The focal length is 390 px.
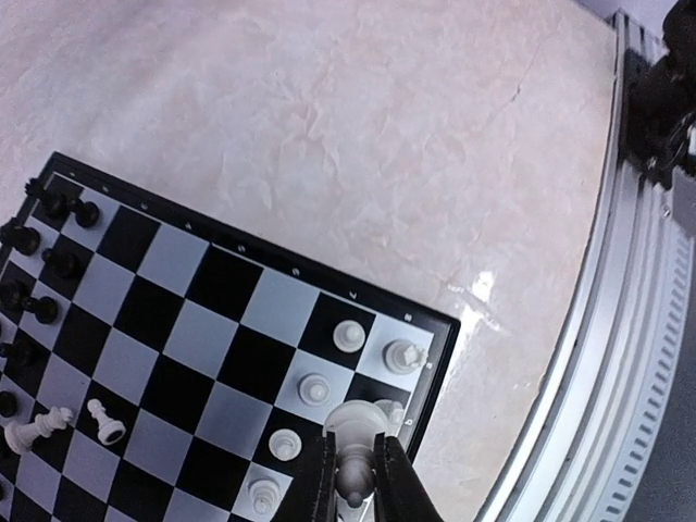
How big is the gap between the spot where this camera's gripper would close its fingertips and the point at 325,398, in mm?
88

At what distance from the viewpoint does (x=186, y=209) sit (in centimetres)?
20.0

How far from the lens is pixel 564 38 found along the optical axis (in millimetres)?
318

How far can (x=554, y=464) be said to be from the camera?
20.0cm

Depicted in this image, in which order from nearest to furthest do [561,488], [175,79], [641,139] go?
[561,488]
[175,79]
[641,139]

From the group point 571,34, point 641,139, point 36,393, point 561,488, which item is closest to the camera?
point 36,393

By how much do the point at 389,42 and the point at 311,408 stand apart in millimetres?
270

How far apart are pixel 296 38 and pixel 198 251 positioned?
0.614ft

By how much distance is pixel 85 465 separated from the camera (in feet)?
0.50

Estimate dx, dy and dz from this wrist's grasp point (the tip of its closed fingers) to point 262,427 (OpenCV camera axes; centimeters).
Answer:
(-4.4, 3.1, 8.0)

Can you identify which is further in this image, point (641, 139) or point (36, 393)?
point (641, 139)

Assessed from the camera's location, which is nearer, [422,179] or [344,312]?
[344,312]

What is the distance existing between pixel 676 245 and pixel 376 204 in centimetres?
28.3

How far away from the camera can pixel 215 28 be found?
0.852 ft

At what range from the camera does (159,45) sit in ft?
0.82

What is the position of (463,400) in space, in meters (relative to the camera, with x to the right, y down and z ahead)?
(0.066, 0.081, 0.207)

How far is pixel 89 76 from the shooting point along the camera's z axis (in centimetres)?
23.5

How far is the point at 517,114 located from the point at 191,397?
298 mm

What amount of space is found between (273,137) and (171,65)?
0.11m

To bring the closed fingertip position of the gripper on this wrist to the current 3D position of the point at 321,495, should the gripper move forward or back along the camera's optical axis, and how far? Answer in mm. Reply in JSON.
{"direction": "back", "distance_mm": 28}

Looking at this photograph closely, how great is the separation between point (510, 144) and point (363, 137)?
0.367 ft

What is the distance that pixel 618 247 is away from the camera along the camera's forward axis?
0.25 metres

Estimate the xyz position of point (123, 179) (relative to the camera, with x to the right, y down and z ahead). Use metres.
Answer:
(-0.146, -0.053, 0.216)

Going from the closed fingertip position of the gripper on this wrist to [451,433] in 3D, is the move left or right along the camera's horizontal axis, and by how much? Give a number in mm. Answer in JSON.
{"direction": "right", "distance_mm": 57}

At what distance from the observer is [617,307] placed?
23.6 centimetres

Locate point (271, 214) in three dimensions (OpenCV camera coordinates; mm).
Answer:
(-46, -28, 222)

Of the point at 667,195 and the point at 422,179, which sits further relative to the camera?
the point at 667,195
